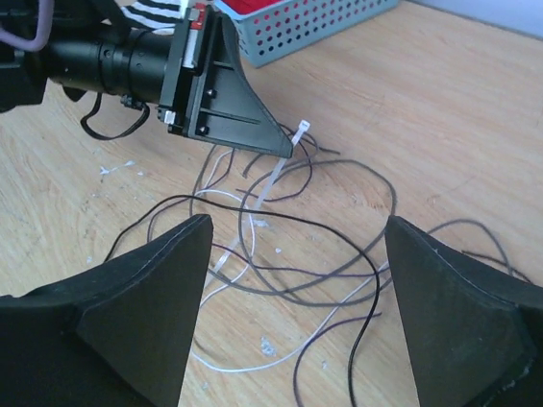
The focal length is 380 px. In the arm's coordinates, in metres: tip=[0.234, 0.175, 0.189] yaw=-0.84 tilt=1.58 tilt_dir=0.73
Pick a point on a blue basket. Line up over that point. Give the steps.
Blue basket: pixel (274, 32)
Spot straight below the gripper: (330, 358)
Offset right in the picture ≈ -0.059 m
Offset up in the picture ≈ 0.399 m
Picture right, in the arm's axes = (cos(yaw), sin(yaw)) = (cos(-0.84), sin(-0.84)) = (0.667, -0.745)
Picture up, in the arm's axes = (-sin(yaw), cos(yaw)) = (0.745, 0.667)
Move = offset right × picture right + offset up × picture up = -0.059 × (0.667, -0.745) + 0.399 × (0.745, 0.667) = (0.258, 0.310) m
Goal = tip + move = (0.234, 0.175) + (0.258, 0.310) = (0.492, 0.485) m
Distance to move = √(0.258² + 0.310²) = 0.403 m
Lined up to begin with (within 0.02 m)? 0.403 ≥ 0.02, so no
